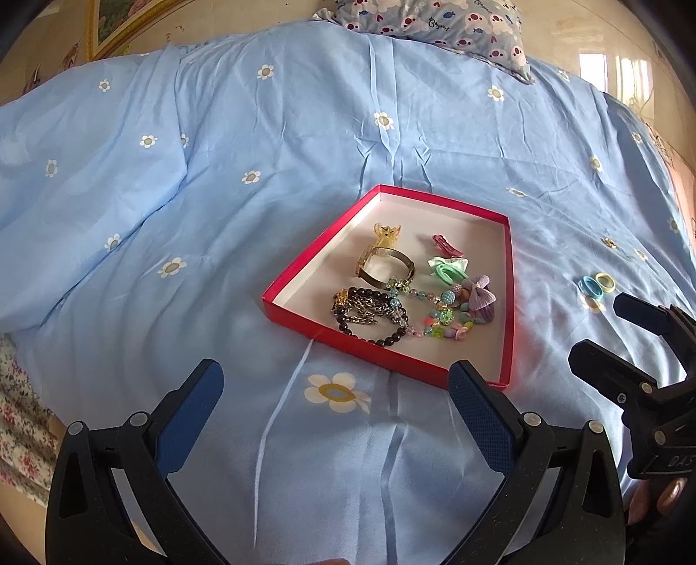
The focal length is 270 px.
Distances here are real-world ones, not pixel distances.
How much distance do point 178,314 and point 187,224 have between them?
255 mm

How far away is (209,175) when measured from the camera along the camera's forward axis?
0.596 m

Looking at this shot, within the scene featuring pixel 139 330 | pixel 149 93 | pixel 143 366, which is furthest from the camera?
pixel 149 93

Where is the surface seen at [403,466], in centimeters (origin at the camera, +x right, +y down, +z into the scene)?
(4.0, 10.6, 12.8)

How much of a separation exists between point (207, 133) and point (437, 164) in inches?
23.24

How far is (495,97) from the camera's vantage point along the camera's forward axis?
1.473 ft

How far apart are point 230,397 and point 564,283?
1.252ft

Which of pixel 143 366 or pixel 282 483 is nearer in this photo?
pixel 282 483

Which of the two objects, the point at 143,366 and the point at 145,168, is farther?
the point at 145,168

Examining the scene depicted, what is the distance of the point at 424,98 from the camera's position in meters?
0.486

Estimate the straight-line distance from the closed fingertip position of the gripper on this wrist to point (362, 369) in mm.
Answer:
76

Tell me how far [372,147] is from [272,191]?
23.3cm

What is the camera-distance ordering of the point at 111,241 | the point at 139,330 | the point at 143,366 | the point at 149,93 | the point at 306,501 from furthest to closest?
the point at 149,93 > the point at 111,241 > the point at 139,330 > the point at 143,366 > the point at 306,501

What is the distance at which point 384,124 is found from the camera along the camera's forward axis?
0.501 meters

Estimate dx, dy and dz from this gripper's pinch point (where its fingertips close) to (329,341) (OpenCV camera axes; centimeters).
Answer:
(-0.5, 0.9, 7.9)

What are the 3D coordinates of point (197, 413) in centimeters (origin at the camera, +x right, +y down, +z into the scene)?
(-4.8, 4.5, 7.7)

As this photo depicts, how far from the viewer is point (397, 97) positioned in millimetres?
491

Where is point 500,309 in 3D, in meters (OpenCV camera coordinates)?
(0.163, 0.023, 0.229)

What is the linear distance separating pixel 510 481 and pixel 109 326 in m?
0.406

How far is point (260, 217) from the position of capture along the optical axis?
42.9 cm

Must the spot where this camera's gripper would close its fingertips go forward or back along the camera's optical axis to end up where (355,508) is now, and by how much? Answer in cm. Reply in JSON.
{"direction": "back", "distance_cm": 2.3}

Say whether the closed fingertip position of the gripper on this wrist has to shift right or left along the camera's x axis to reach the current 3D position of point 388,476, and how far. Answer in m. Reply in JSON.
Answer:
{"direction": "right", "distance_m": 0.031}

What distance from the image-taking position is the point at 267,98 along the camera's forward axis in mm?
524

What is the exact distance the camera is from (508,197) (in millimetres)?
410

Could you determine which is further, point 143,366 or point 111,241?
point 111,241

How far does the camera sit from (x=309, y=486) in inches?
4.54

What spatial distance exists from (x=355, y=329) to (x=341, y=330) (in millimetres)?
12
